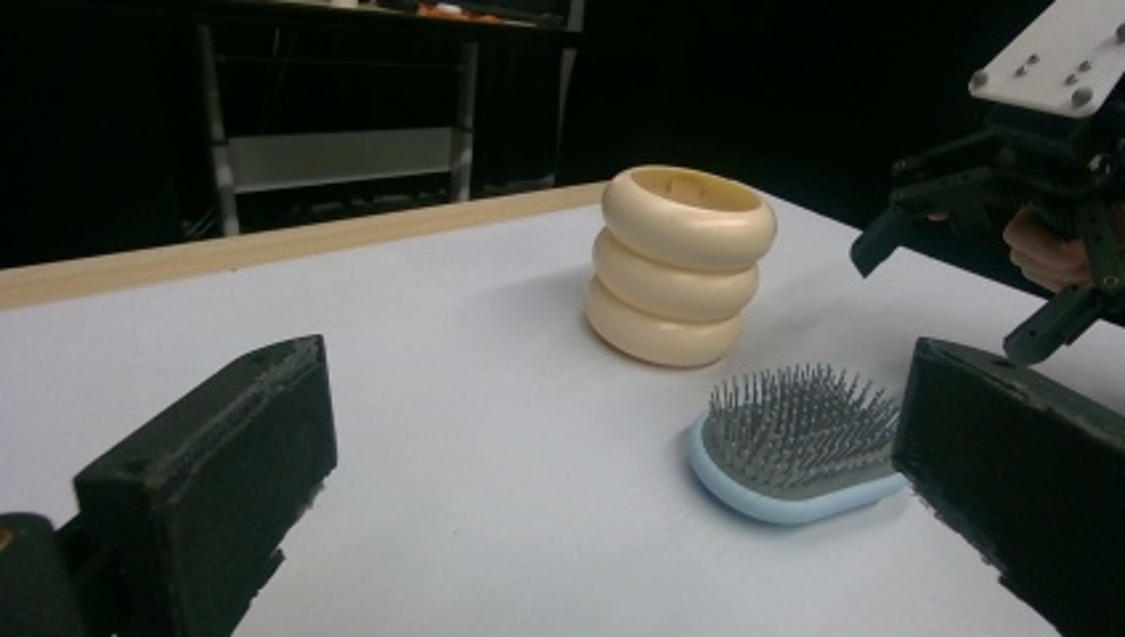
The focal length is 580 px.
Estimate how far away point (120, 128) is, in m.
1.12
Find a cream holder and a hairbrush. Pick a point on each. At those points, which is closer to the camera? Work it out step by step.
Cream holder: at (685, 237), depth ≈ 30.2 cm
Hairbrush: at (792, 436), depth ≈ 26.5 cm
Depths: 26.5 < 30.2
Closer to the camera: hairbrush
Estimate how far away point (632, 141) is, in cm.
163.2
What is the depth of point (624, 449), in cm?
28.3
